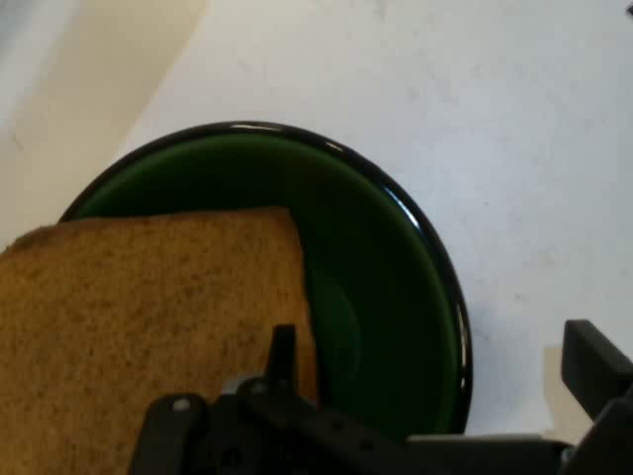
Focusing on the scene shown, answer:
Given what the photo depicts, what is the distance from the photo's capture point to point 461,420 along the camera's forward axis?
0.642 ft

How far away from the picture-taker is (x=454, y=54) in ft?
0.800

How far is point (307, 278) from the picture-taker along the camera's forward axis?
0.237 m

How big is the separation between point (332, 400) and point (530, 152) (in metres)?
0.123

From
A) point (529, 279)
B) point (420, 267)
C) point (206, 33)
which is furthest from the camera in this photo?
point (206, 33)

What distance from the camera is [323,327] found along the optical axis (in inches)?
9.35

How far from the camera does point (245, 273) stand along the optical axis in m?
0.211

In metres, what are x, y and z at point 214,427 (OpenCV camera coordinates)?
(-0.021, 0.039, 0.123)

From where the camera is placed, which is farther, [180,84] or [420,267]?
[180,84]

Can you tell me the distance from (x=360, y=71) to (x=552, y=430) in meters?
0.159

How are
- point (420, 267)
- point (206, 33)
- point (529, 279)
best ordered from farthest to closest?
point (206, 33) → point (529, 279) → point (420, 267)

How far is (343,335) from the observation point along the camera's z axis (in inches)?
9.28

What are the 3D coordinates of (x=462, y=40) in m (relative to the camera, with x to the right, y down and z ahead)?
(0.059, -0.080, 0.244)

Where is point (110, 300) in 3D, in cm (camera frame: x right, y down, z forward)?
(-6.8, 2.1, 19.7)

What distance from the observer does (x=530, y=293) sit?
228 millimetres

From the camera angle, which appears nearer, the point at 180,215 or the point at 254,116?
the point at 180,215

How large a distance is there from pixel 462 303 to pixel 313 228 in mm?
63

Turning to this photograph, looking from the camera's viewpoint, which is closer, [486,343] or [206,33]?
[486,343]

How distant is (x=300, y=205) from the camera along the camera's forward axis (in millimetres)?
218

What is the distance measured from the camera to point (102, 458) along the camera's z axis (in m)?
0.187

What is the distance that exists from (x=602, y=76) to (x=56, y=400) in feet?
0.739

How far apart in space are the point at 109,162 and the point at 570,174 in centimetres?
19.5

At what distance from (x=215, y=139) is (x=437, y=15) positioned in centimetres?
11.0
